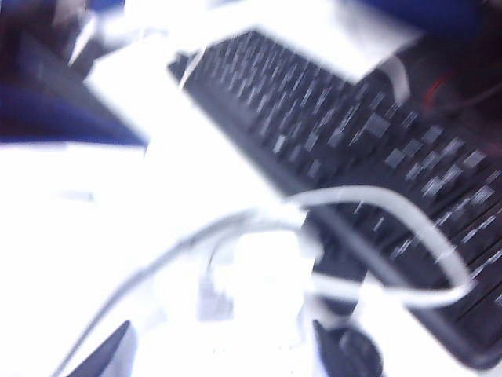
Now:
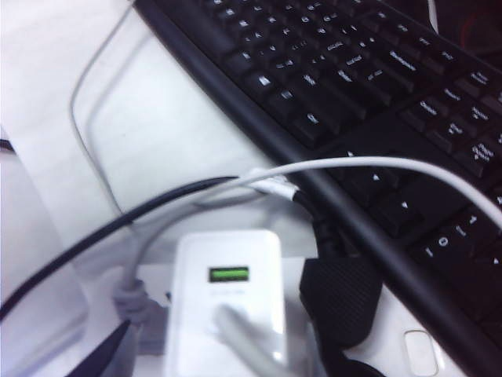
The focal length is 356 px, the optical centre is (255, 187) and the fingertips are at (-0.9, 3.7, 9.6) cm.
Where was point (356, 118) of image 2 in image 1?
[347, 163]
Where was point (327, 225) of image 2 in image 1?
[328, 238]
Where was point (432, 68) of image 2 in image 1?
[401, 125]
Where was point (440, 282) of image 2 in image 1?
[405, 271]
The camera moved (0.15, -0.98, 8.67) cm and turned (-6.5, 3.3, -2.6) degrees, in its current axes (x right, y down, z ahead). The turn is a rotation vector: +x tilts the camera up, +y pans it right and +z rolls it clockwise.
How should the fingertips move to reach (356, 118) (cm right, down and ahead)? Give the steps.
Match in image 1: (347, 163)
Lens distortion: small
With the camera's turn undone = (347, 163) rotated by (6.5, -3.3, 2.6) degrees = (328, 126)
Parallax in x = 328 − 356 = -28 px
Pixels from centre = 328 − 255 = 73 px
Depth = (focal length × move right − pixels from centre × move ahead) / parallax = (356 × 0.15 − 73 × 8.67) / (-28) = (53.4 − 632.91) / (-28) = -579.51 / (-28) = 20.7 cm
Right of the camera = (x − centre x) × depth / focal length = (356 − 255) × 20.7 / 356 = 5.9 cm
Down from the camera = (y − centre y) × depth / focal length = (118 − 187) × 20.7 / 356 = -4.0 cm
From the fingertips = (right, down, depth) − fingertips = (5.9, -4.0, 20.7) − (-0.9, 3.7, 9.6) = (6.8, -7.7, 11.1) cm
Between the fingers? no
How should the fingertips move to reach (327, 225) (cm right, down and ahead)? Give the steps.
Match in image 1: (328, 238)
Lens distortion: small
With the camera's turn undone = (328, 238) rotated by (6.5, -3.3, 2.6) degrees = (305, 200)
Parallax in y = 200 − 225 = -25 px
Pixels from centre = 200 − 187 = 13 px
Depth = (focal length × move down − pixels from centre × move ahead) / parallax = (356 × (-0.98) − 13 × 8.67) / (-25) = (-348.88 − 112.71) / (-25) = -461.59 / (-25) = 18.5 cm
Right of the camera = (x − centre x) × depth / focal length = (327 − 255) × 18.5 / 356 = 3.7 cm
Down from the camera = (y − centre y) × depth / focal length = (225 − 187) × 18.5 / 356 = 2.0 cm
From the fingertips = (right, down, depth) − fingertips = (3.7, 2.0, 18.5) − (-0.9, 3.7, 9.6) = (4.6, -1.7, 8.9) cm
Between the fingers? no
